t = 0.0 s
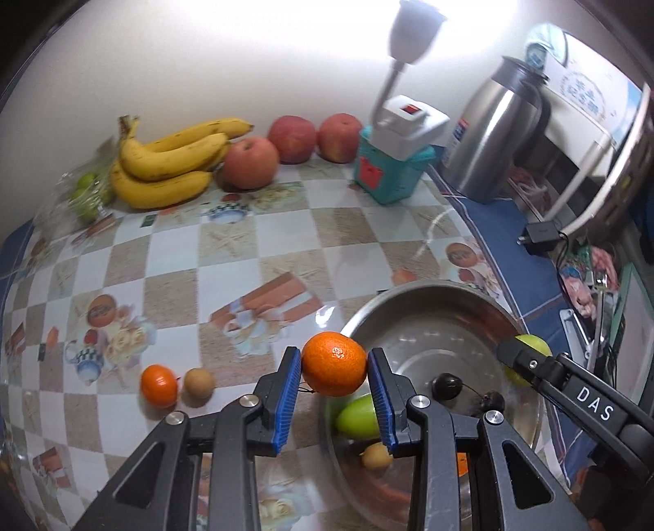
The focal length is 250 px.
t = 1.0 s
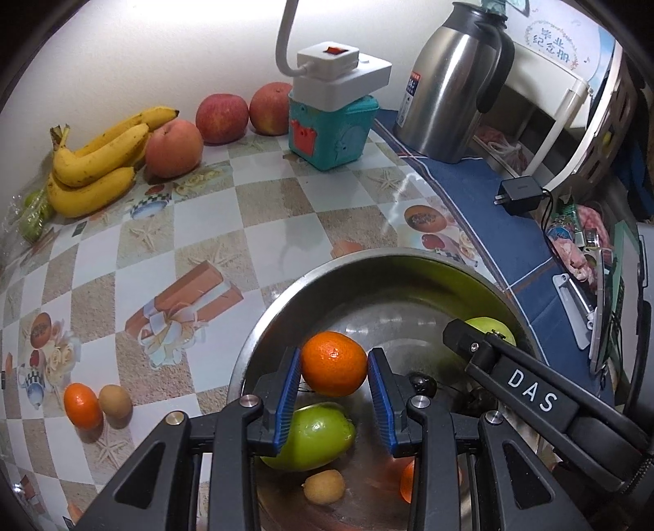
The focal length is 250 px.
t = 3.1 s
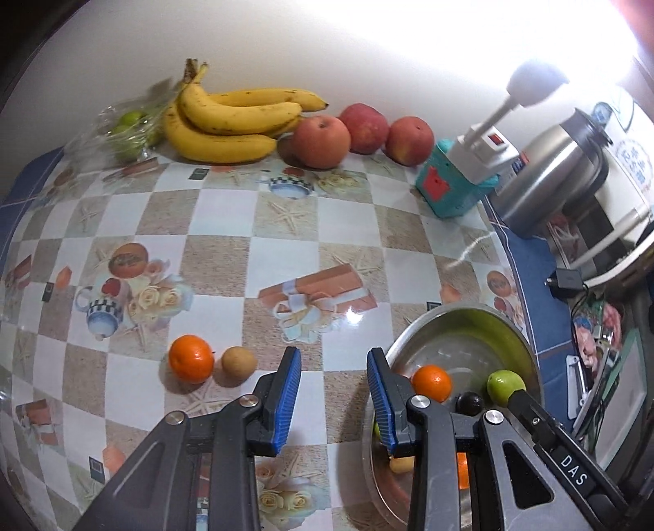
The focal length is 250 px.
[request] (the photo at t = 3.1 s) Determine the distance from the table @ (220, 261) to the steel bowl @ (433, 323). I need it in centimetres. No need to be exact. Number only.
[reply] 20
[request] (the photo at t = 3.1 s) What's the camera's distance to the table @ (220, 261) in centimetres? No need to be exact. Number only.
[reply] 22
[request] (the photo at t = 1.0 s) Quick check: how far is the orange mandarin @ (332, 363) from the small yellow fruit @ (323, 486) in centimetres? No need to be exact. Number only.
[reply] 8
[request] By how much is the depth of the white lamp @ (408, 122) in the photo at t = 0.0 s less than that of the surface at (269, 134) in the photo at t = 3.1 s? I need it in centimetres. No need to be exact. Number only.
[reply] 7
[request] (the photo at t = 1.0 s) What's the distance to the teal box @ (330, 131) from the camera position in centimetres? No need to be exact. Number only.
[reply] 22
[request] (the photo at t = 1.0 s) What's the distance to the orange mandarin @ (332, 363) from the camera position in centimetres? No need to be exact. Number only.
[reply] 11
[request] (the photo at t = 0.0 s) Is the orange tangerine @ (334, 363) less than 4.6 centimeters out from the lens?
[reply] No.
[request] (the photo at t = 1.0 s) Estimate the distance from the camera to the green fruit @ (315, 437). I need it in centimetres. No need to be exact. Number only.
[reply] 11
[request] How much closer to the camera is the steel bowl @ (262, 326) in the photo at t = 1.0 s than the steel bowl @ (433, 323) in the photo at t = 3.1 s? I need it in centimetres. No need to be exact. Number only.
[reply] 7
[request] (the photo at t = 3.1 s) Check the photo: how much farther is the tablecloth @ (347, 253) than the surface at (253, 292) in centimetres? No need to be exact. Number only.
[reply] 4
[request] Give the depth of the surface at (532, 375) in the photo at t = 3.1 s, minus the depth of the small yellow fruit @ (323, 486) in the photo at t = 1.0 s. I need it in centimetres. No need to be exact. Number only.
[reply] 10
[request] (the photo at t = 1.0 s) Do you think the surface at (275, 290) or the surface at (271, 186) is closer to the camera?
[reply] surface at (275, 290)
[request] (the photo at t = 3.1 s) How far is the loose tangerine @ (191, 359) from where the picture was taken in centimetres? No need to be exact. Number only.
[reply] 15
